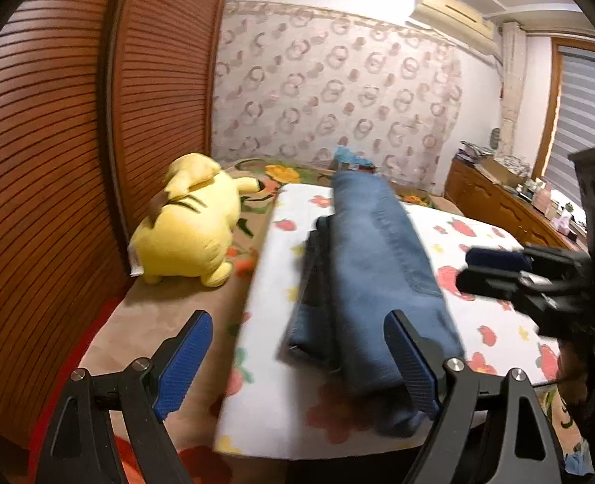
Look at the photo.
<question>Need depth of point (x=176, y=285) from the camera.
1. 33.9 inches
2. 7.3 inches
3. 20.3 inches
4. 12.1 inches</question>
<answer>3</answer>
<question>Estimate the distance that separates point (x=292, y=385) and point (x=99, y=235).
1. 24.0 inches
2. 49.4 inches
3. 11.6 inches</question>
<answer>1</answer>
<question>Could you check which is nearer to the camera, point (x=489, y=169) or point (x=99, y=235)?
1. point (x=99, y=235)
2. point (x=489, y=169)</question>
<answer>1</answer>
